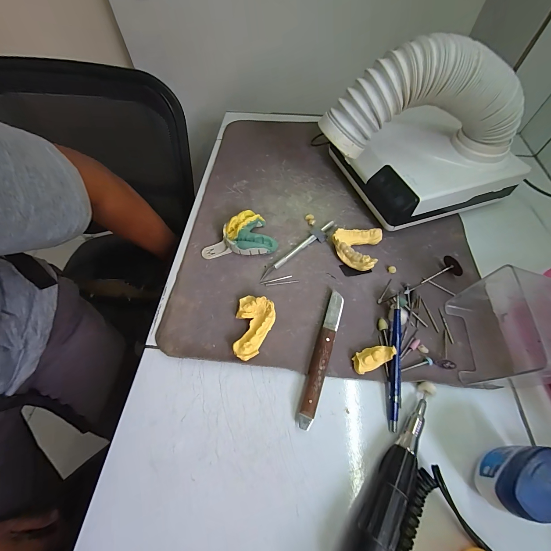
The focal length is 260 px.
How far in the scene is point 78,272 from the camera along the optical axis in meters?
0.788

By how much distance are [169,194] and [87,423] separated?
56.2cm

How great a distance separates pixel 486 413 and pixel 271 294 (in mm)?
255

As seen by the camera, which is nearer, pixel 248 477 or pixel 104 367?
pixel 248 477

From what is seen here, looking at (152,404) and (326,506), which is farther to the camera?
(152,404)

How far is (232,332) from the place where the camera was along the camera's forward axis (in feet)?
0.996

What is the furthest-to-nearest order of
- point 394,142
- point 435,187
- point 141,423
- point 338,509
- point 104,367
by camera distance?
point 104,367 → point 394,142 → point 435,187 → point 141,423 → point 338,509

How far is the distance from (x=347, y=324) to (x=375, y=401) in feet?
0.273

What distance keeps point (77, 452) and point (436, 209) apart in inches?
37.52

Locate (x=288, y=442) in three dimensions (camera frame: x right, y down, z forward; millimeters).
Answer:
(12, 159, 250)

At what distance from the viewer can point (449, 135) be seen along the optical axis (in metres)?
0.376

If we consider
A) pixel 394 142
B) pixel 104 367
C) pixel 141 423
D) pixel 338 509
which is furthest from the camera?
pixel 104 367

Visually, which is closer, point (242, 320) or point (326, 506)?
point (326, 506)

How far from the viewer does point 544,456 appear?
7.80 inches

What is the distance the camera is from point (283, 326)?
1.005 ft

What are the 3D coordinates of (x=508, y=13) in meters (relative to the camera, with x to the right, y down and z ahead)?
(0.476, -0.535, 0.536)

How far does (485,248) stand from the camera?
38.9 centimetres

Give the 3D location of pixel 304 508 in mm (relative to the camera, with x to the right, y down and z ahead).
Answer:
(25, 199, 224)

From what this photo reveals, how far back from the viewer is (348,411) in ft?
0.864

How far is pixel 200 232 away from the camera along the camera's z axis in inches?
15.01

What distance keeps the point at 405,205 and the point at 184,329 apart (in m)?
0.309

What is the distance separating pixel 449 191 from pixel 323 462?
339 millimetres

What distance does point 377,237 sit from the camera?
0.354 m
